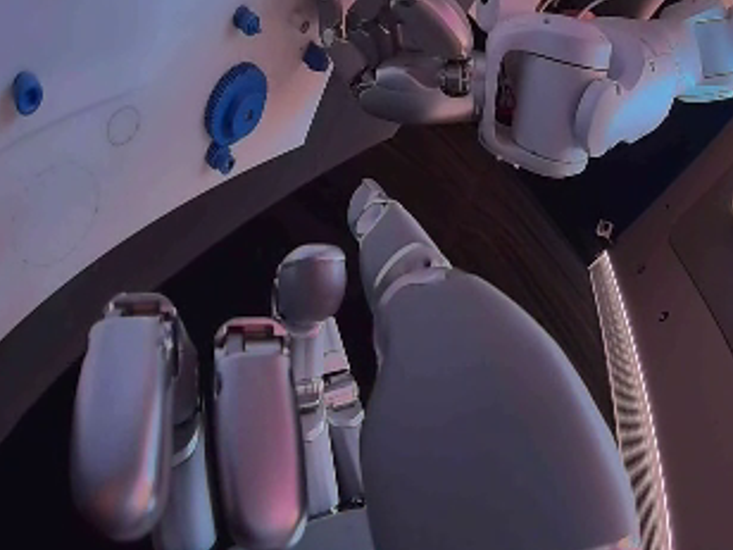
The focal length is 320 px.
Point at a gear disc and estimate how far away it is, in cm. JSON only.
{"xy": [236, 110], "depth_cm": 21.3}
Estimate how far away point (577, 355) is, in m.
1.660
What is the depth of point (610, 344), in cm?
196.4
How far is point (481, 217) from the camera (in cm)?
166.2
